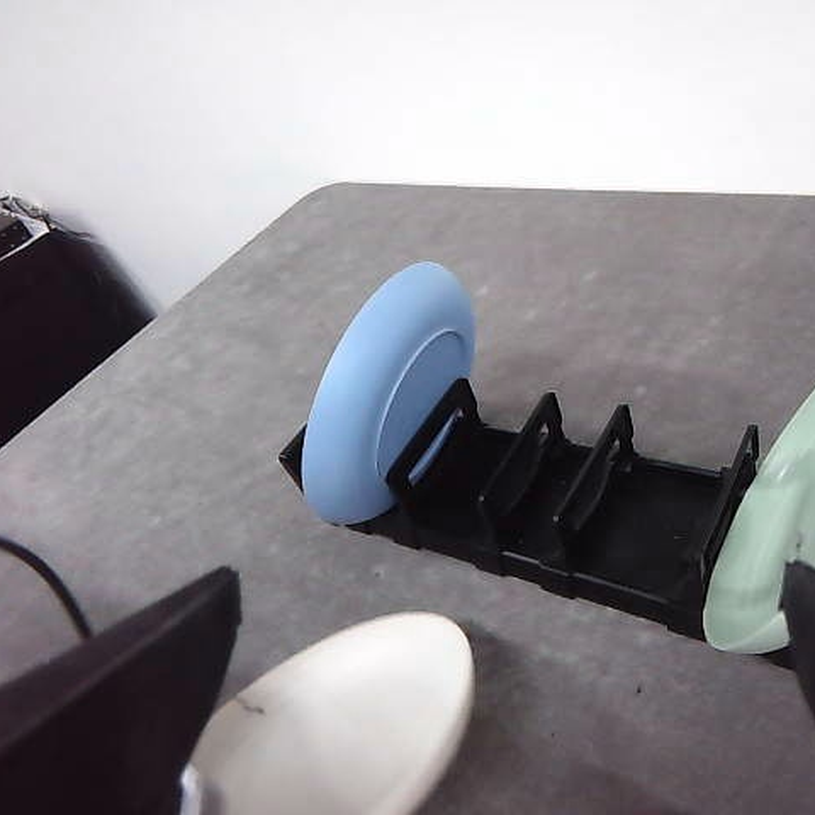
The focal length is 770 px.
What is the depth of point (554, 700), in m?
0.459
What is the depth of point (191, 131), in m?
1.220
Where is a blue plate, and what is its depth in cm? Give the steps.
Pixel: (404, 347)
Edges: (315, 510), (453, 273)
Span in pixels = √((453 − 315)² + (510 − 273)²) = 274 px
Actual span ≈ 18.4 cm
Depth = focal length × actual span / span in pixels = 770 × 18.4 / 274 = 51.7 cm
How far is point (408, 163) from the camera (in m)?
1.018
